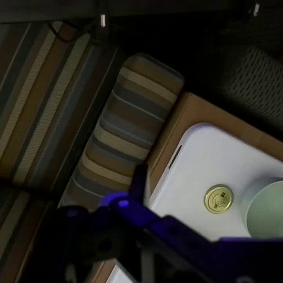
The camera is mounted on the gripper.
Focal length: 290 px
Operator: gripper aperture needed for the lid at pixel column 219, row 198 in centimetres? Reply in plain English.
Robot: Roughly 6.8 centimeters.
